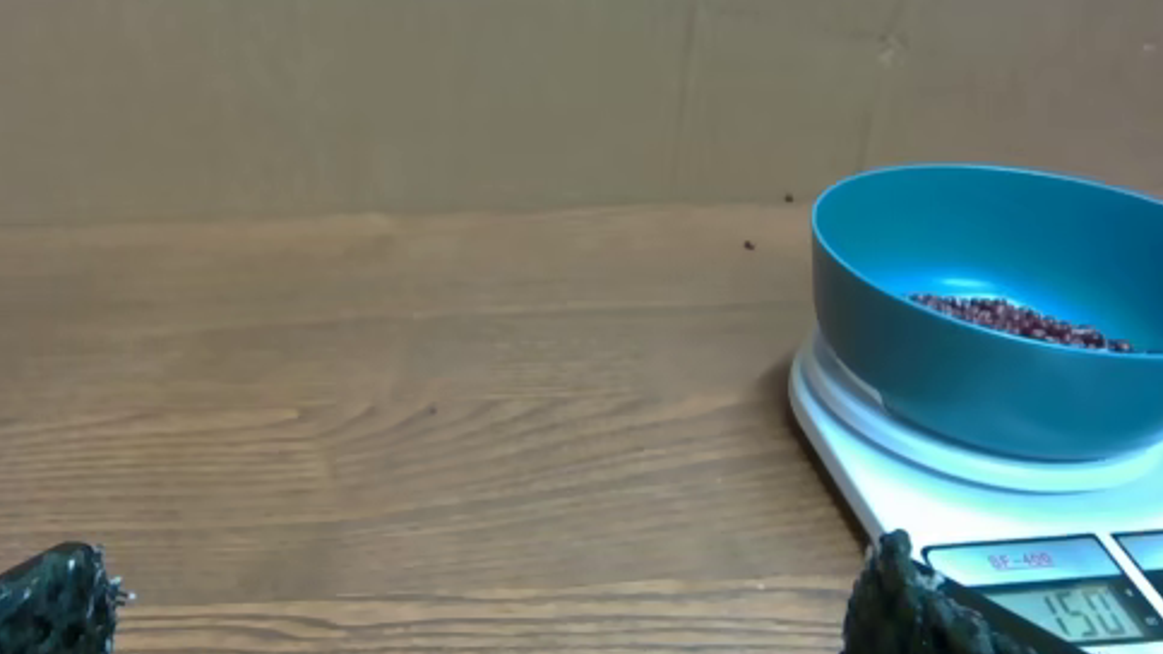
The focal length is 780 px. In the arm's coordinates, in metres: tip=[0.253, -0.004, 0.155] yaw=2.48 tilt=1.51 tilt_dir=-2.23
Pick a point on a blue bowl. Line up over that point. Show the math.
Blue bowl: pixel (1053, 241)
Where the gripper would land: below the image
Gap right in the image ≈ 0.270 m
Gap up in the image ≈ 0.275 m
Image right, in the arm's axes = (cos(yaw), sin(yaw)) = (cos(2.48), sin(2.48)) = (-0.789, 0.614)
Image up, in the arm's axes = (-sin(yaw), cos(yaw)) = (-0.614, -0.789)
Move = gap right × image right + gap up × image up = 0.270 × (-0.789, 0.614) + 0.275 × (-0.614, -0.789) = (-0.382, -0.051) m
New position = tip + move = (0.253, -0.004) + (-0.382, -0.051) = (-0.129, -0.055) m
Length of the move = √((-0.382)² + (-0.051)²) = 0.385 m
Already lined up (within 0.02 m)? 0.385 ≥ 0.02, so no
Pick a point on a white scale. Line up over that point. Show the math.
White scale: pixel (1106, 547)
Where the gripper would land: below the image
Gap right in the image ≈ 0.224 m
Gap up in the image ≈ 0.136 m
Image right, in the arm's axes = (cos(yaw), sin(yaw)) = (cos(2.48), sin(2.48)) = (-0.789, 0.614)
Image up, in the arm's axes = (-sin(yaw), cos(yaw)) = (-0.614, -0.789)
Move = gap right × image right + gap up × image up = 0.224 × (-0.789, 0.614) + 0.136 × (-0.614, -0.789) = (-0.260, 0.030) m
New position = tip + move = (0.253, -0.004) + (-0.260, 0.030) = (-0.007, 0.026) m
Length of the move = √((-0.260)² + 0.030²) = 0.262 m
Already lined up (within 0.02 m)? 0.262 ≥ 0.02, so no
